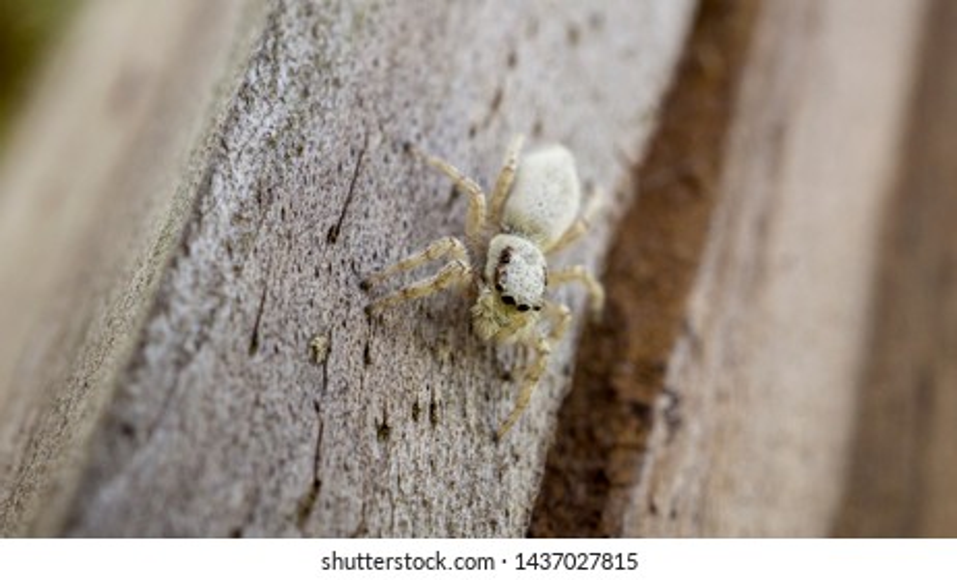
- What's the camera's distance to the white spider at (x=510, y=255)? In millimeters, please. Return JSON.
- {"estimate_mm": 62}
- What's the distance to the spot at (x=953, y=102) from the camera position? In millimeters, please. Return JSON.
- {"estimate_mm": 83}
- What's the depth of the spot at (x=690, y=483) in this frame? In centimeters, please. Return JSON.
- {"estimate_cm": 6.0}
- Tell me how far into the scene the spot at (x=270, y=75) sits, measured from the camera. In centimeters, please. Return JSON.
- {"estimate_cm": 5.1}
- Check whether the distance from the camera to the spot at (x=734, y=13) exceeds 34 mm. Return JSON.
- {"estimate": true}
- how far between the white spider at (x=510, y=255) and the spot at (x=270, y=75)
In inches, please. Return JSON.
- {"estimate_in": 0.6}
